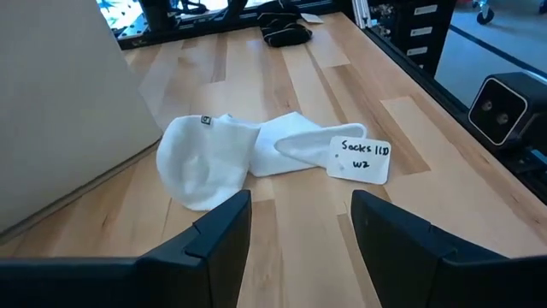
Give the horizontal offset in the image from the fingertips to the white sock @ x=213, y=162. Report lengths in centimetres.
left 6.1 cm
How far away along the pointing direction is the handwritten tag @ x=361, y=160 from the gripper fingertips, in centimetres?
~11.2 cm
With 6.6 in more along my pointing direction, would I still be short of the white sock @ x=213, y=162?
no
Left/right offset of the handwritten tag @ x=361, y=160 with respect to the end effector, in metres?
right 0.058 m
